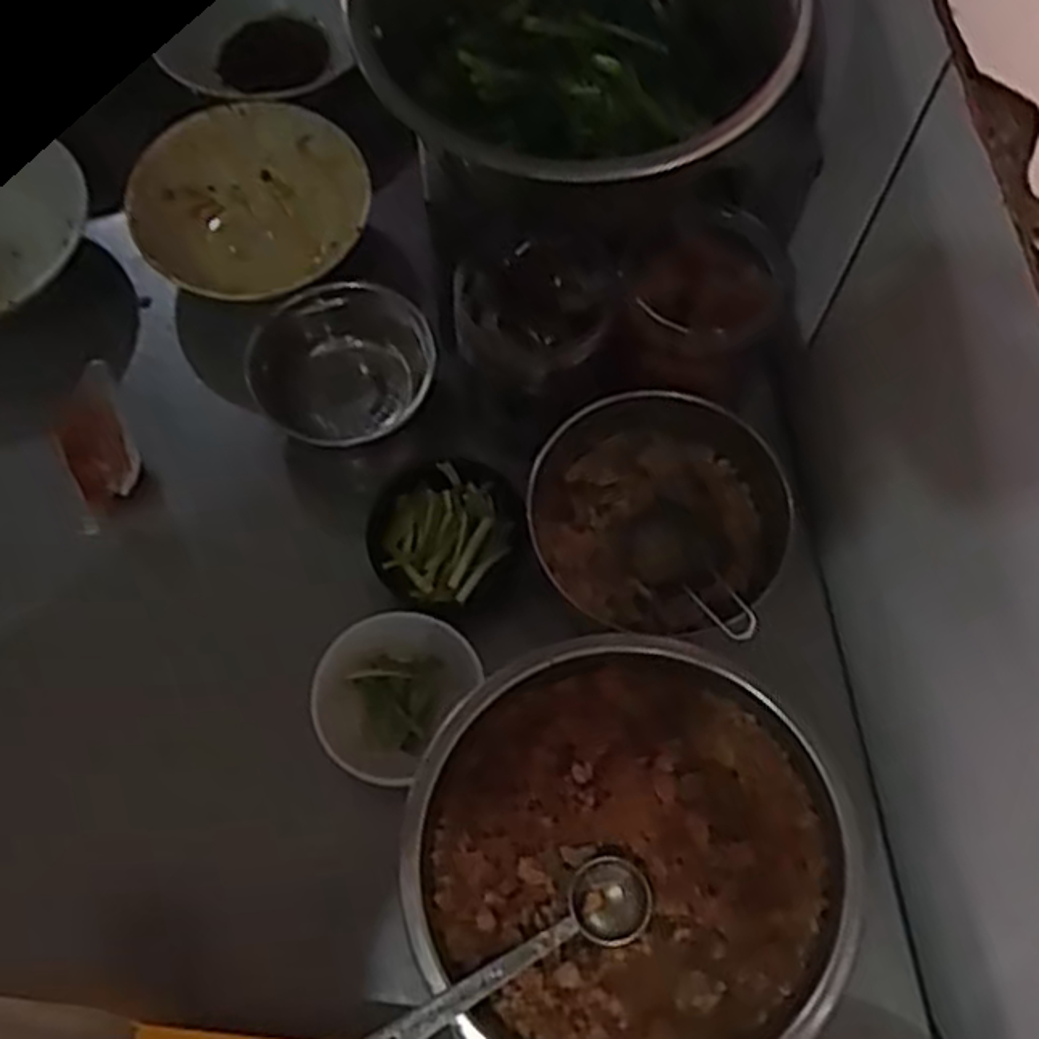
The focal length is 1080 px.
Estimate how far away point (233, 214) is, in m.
0.712
